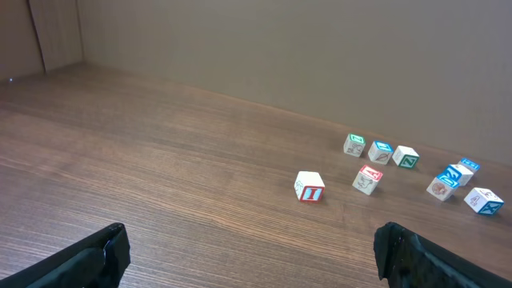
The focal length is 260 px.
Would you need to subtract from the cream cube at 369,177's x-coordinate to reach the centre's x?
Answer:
yes
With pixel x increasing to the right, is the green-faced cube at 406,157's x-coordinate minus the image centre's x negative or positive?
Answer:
positive
